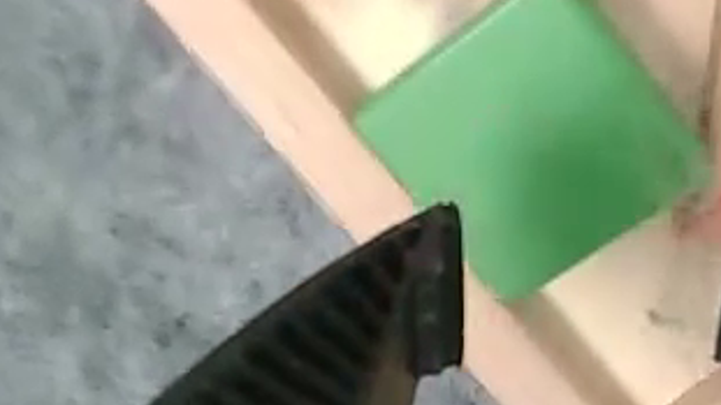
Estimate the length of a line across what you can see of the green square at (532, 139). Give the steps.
Physical size ≈ 3.6 cm
Opposite edges: (455, 37), (608, 240)
Apparent size = √((608 − 455)² + (240 − 37)²) = 254 px
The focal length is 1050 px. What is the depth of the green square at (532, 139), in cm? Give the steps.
Distance from the camera = focal length × physical size ÷ apparent size = 1050 × 3.6 ÷ 254 = 14.9 cm
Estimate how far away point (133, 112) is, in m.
0.153
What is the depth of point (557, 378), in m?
0.153
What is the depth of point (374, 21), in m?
0.149
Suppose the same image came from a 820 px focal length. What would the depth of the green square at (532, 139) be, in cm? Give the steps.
Distance from the camera = focal length × physical size ÷ apparent size = 820 × 3.6 ÷ 254 = 11.6 cm
